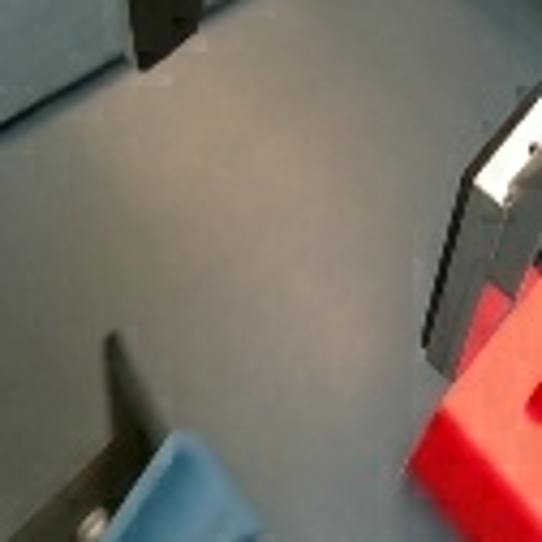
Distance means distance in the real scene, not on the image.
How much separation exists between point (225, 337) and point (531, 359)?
0.497 ft

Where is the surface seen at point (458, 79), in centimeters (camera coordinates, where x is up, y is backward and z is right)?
(10.2, -48.2, 13.3)

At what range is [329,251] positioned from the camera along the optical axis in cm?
39.2

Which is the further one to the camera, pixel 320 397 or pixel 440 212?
pixel 440 212

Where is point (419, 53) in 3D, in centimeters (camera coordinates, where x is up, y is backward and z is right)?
(11.7, -48.8, 10.7)

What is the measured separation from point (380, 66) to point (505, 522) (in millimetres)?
264

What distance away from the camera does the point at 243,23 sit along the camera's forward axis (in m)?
0.473

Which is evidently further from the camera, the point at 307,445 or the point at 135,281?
the point at 135,281

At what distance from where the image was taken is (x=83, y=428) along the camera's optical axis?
31.9 centimetres

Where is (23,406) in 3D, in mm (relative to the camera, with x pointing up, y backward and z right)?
(-49, -319, -119)

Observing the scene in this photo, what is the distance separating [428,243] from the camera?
407mm

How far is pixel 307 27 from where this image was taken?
482mm

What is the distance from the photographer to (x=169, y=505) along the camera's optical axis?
239 millimetres

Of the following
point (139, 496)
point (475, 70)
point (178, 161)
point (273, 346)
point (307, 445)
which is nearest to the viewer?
point (139, 496)

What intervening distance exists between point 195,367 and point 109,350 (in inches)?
3.50

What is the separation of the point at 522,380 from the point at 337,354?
0.095 metres

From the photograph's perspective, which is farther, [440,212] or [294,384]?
[440,212]

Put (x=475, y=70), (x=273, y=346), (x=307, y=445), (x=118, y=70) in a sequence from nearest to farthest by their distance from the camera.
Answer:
1. (x=307, y=445)
2. (x=273, y=346)
3. (x=118, y=70)
4. (x=475, y=70)

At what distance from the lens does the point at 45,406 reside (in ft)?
1.053

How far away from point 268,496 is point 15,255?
0.166 metres

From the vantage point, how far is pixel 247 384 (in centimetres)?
34.4

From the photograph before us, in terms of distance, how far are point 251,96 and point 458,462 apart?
0.741ft

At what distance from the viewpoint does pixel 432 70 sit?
481 mm
